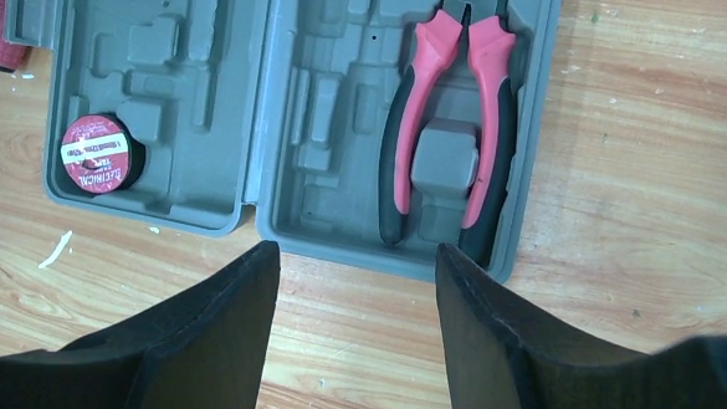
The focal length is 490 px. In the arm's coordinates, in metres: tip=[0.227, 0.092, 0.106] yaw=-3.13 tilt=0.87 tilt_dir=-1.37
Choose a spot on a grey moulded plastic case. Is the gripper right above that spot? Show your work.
Grey moulded plastic case: pixel (237, 26)
Going straight down, the gripper lands at: (397, 232)
Offset right in the picture ≈ -0.087 m
Offset up in the picture ≈ 0.103 m
Picture right, in the arm's axes = (cos(yaw), sin(yaw)) = (cos(-3.13), sin(-3.13)) = (-1.000, -0.012)
Picture up, in the arm's axes = (-sin(yaw), cos(yaw)) = (0.012, -1.000)
Move = offset right × picture right + offset up × picture up = -0.087 × (-1.000, -0.012) + 0.103 × (0.012, -1.000) = (0.088, -0.102) m
Goal = tip + move = (0.227, 0.092) + (0.088, -0.102) = (0.315, -0.010) m
Distance to move = √(0.088² + (-0.102)²) = 0.135 m
Lined up (within 0.02 m)? 0.135 ≥ 0.02, so no
